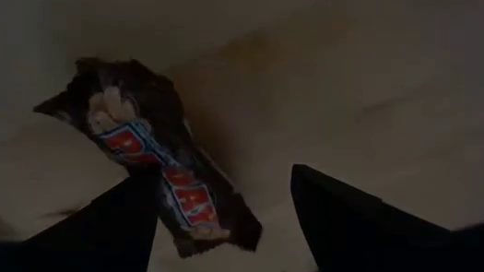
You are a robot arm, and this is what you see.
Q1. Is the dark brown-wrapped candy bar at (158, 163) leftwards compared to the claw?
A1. yes

